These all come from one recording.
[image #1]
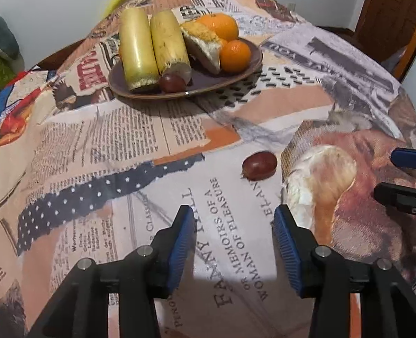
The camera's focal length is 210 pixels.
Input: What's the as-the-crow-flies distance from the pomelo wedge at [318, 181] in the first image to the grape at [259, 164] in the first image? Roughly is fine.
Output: roughly 4 cm
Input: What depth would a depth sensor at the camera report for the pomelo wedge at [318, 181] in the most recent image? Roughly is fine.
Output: roughly 13 cm
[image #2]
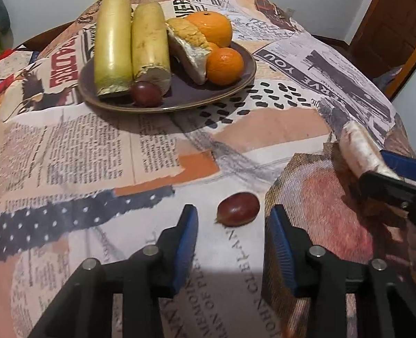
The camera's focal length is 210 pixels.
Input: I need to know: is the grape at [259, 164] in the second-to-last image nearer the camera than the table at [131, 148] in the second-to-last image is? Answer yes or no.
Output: yes
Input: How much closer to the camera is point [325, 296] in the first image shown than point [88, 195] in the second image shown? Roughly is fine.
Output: 8 cm
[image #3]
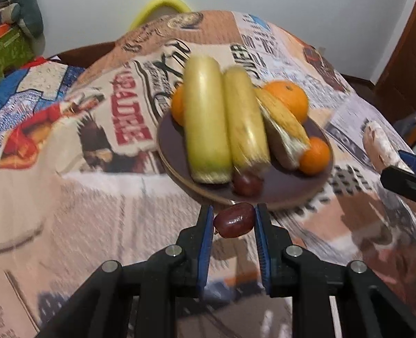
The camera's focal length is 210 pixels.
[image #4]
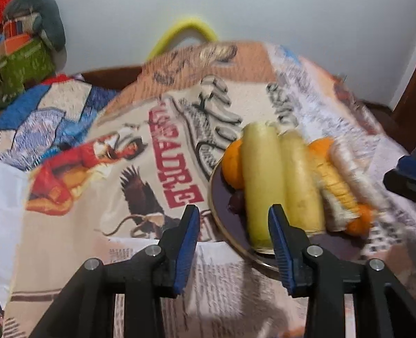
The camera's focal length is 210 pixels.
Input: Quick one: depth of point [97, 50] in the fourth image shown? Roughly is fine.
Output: roughly 113 cm
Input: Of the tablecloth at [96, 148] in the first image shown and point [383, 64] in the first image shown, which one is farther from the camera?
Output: point [383, 64] in the first image shown
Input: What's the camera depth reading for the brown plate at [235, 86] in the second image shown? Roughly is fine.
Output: roughly 18 cm
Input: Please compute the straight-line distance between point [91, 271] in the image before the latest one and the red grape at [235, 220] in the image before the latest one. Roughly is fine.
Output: roughly 11 cm
